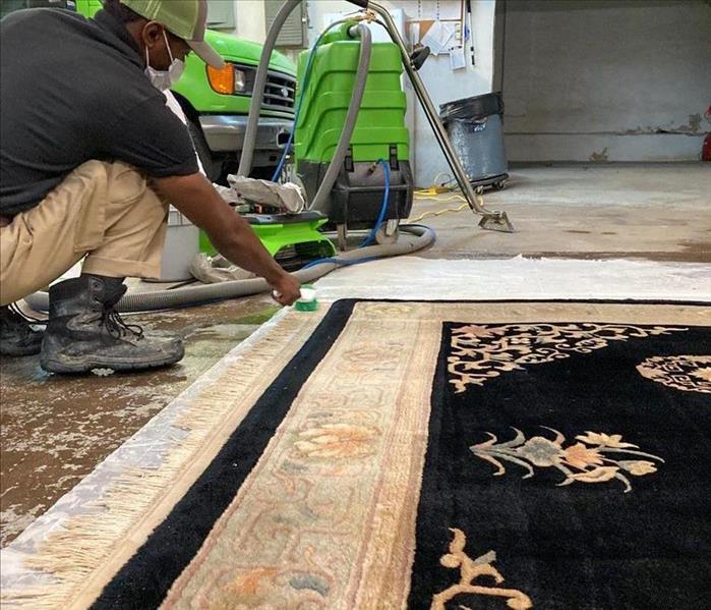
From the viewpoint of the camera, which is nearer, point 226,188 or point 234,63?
point 226,188

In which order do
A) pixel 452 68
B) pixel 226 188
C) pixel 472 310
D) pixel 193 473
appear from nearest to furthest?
1. pixel 193 473
2. pixel 472 310
3. pixel 226 188
4. pixel 452 68

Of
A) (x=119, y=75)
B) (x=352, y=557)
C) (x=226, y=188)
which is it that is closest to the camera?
(x=352, y=557)

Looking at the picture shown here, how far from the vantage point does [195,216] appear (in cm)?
132

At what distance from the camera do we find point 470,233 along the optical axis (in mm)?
3307

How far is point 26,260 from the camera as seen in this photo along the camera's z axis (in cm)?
124

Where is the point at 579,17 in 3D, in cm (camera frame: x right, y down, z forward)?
(283, -362, 855)

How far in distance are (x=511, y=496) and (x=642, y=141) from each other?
355 inches

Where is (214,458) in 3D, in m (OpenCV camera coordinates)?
(-0.21, 0.23, 1.01)

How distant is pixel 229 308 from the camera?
79.0 inches

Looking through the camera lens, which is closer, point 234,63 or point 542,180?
point 234,63

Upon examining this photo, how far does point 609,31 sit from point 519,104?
4.52 feet

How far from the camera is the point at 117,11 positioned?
4.05 ft

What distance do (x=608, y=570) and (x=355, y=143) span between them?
7.11 ft

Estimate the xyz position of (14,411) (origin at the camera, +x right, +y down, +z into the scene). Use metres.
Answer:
(-0.64, 0.20, 1.27)

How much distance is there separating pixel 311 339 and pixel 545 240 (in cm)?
178

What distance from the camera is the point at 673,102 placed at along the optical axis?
865 centimetres

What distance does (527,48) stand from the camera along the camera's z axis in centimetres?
876

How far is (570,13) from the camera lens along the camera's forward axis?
8.55 m

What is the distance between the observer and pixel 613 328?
1.63m

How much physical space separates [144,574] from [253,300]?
4.52ft

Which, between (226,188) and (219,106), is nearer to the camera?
(226,188)

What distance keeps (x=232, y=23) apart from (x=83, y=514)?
5.65 m
